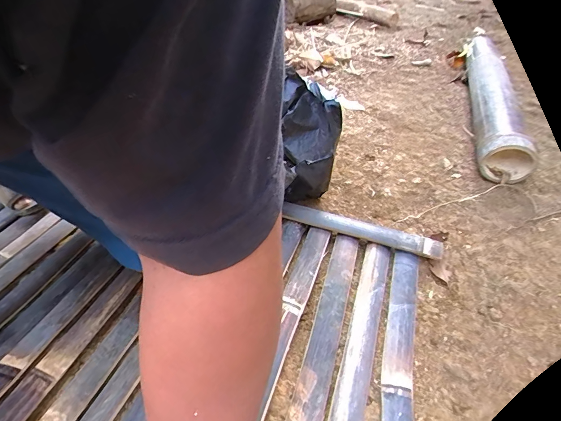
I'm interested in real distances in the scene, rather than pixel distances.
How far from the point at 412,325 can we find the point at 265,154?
1.112ft

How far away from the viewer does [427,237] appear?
502mm

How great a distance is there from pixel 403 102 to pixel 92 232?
83.5cm

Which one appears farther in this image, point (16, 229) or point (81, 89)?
point (16, 229)

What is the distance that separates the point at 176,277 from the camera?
0.168 m

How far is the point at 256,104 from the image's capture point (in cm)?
13.9

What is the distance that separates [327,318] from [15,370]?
0.350 metres

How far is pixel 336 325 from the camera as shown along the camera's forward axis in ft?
1.325

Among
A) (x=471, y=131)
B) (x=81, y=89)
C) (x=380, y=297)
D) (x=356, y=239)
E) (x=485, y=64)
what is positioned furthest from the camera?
(x=485, y=64)

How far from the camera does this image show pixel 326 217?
1.770 feet

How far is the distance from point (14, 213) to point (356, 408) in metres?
0.593

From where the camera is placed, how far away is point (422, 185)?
0.617m

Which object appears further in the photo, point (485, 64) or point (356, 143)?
point (485, 64)

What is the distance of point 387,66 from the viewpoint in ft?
3.743

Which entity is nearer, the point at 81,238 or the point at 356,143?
the point at 81,238

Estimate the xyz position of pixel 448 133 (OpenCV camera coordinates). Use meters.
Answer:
(0.387, -0.177, 0.766)

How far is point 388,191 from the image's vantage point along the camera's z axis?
0.606 m

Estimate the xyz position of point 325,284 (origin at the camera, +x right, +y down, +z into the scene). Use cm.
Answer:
(6.1, 10.1, 45.3)

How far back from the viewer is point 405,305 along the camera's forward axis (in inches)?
16.48

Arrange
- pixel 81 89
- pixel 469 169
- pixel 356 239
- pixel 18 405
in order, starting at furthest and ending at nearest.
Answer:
pixel 469 169, pixel 356 239, pixel 18 405, pixel 81 89

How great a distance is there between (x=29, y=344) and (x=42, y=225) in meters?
0.216

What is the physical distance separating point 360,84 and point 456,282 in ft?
2.455

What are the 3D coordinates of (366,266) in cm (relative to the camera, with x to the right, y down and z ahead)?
(12.3, 8.0, 47.6)
